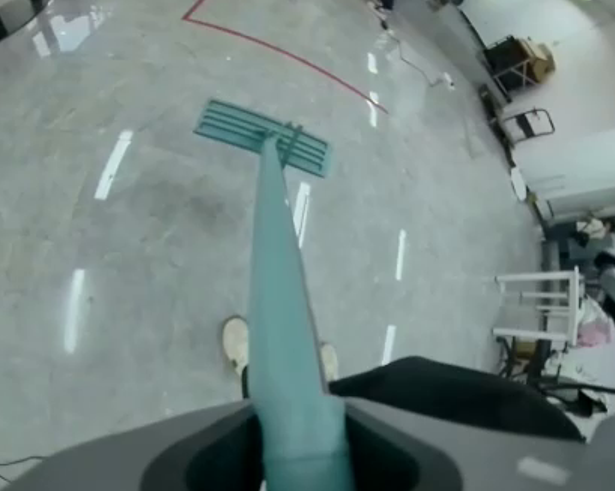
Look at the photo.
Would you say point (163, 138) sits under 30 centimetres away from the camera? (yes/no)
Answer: No
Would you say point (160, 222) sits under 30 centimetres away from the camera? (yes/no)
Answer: No
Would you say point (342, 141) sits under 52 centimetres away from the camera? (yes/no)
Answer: No
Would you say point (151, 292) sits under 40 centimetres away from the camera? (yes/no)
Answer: No
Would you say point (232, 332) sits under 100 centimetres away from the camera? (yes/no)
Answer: Yes
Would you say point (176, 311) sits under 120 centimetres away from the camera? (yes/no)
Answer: Yes
